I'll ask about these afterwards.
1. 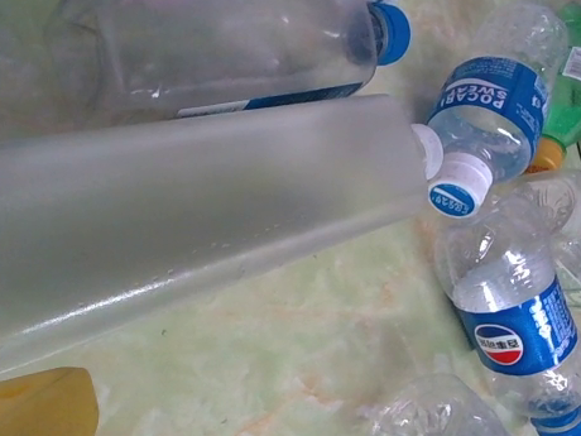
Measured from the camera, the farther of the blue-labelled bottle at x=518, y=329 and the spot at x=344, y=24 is the blue-labelled bottle at x=518, y=329.
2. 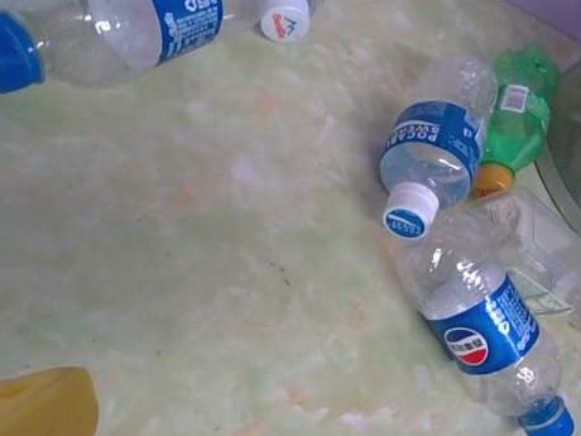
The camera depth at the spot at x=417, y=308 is 318 millimeters.
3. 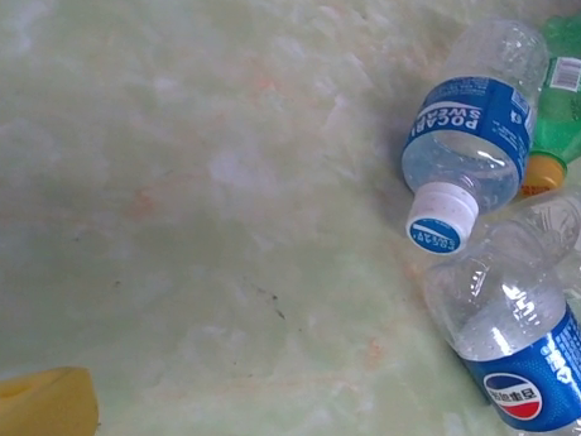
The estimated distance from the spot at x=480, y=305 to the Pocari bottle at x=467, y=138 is 78 millimeters.
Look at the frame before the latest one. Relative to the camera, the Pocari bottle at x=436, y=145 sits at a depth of 297 millimeters.
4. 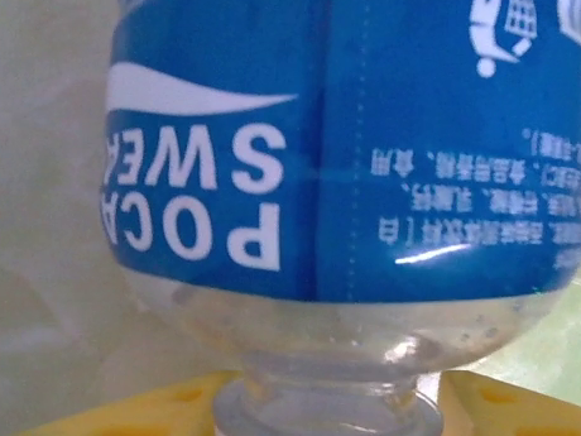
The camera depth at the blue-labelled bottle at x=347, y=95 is 51 millimeters.
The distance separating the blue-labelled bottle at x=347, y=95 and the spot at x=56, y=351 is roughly 75 millimeters.
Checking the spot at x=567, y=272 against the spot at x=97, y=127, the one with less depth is the spot at x=567, y=272.
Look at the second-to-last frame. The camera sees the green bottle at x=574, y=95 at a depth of 304 millimeters.
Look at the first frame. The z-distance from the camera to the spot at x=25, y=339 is 121 millimeters.
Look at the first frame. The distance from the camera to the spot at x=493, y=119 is 251 millimeters.
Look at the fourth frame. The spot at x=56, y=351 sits 94 millimeters from the camera.
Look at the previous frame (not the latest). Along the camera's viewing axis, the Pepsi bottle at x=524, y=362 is 208 millimeters out.
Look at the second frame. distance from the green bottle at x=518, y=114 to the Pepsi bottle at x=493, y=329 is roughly 193 millimeters
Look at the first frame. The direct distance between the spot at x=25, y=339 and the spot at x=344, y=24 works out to 159 millimeters.
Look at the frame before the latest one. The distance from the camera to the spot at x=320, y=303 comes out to 224 millimeters.
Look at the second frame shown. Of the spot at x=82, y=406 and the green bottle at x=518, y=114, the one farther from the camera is the green bottle at x=518, y=114.
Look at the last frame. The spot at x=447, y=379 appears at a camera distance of 86 millimeters.
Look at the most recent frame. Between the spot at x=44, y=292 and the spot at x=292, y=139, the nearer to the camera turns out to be the spot at x=292, y=139.
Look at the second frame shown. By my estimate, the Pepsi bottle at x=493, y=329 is 273 millimeters from the camera.
